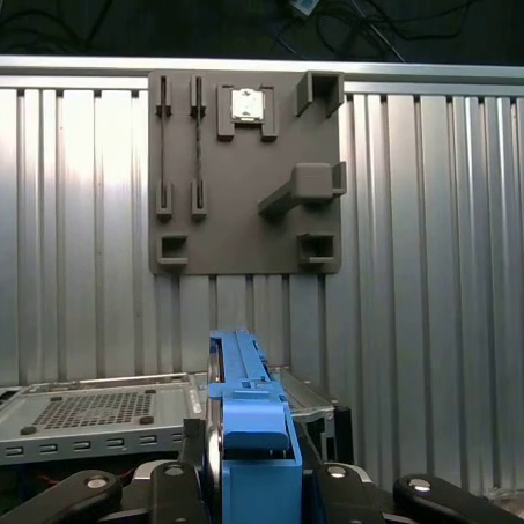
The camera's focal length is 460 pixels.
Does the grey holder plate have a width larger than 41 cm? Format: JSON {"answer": false}
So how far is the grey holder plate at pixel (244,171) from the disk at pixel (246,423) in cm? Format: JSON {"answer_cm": 40.3}
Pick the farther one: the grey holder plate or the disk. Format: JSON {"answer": "grey holder plate"}
